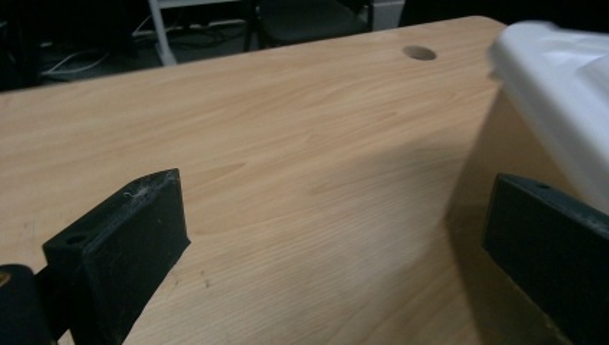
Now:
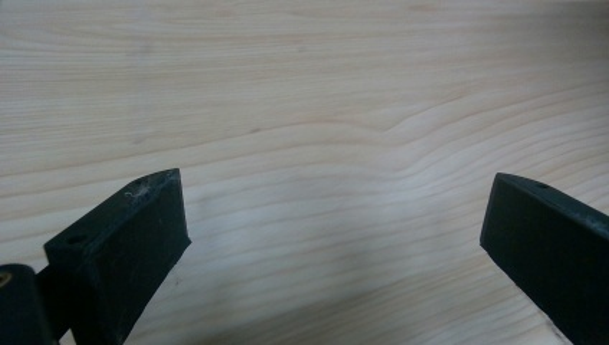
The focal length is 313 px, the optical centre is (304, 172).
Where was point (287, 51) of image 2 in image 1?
[194, 290]
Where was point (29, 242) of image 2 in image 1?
out of view
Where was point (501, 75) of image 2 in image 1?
[402, 257]
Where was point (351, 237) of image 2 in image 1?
out of view
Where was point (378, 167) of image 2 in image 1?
out of view
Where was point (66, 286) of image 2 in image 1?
on the gripper
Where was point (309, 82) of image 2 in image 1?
[218, 330]
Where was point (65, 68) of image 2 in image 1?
out of view
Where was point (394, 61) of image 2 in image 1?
[301, 270]
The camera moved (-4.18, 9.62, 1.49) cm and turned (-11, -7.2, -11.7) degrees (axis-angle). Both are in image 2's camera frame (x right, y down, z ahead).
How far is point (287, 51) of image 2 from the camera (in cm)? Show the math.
Same point in image 1: (194, 290)
Lens distortion: small
With the camera's turn undone = (194, 290) rotated by (11, 7.2, 11.7) degrees = (226, 204)
Shift in y = 204 - 51 = 153 px
Pixels from centre = 204 - 172 = 32 px
Depth = (focal length * move down - pixels from centre * move ahead) / shift = (313 * 9.62 - 32 * 1.49) / 153 = (3011.06 - 47.68) / 153 = 2963.38 / 153 = 19.4 cm
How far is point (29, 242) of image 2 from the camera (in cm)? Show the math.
Same point in image 1: out of view, so can't triangulate
Estimated depth: about 11.7 cm
